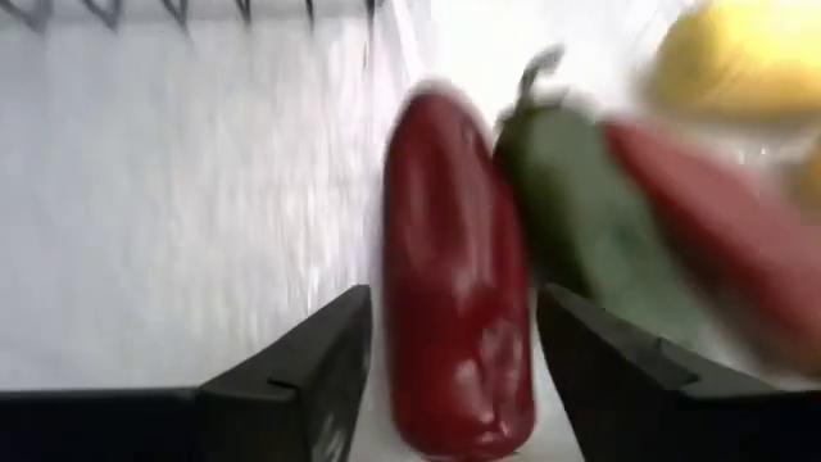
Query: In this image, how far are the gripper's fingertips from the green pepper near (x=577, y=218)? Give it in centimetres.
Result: 5.9 cm
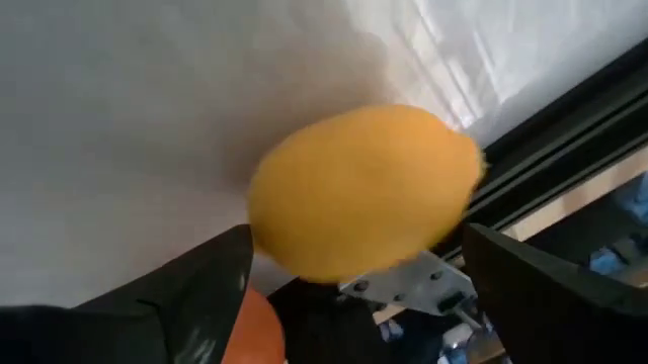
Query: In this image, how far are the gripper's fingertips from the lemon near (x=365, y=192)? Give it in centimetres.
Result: 1.8 cm
